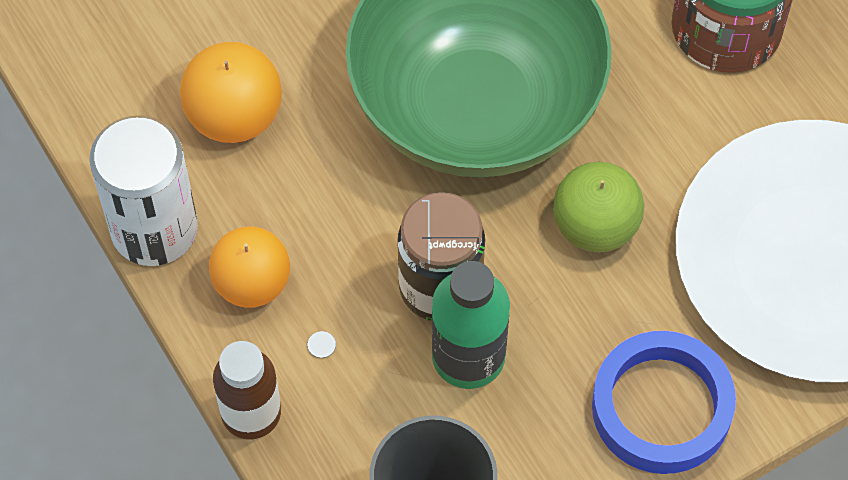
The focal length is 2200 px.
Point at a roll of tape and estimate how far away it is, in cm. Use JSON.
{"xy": [685, 356], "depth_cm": 160.3}
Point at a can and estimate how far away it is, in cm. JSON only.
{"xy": [144, 190], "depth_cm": 154.4}
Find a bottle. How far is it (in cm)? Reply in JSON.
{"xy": [470, 326], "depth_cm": 152.0}
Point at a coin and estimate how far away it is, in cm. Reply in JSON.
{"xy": [321, 344], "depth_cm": 162.2}
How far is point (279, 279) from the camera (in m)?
1.605
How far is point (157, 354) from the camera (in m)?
2.629
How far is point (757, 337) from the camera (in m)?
1.612
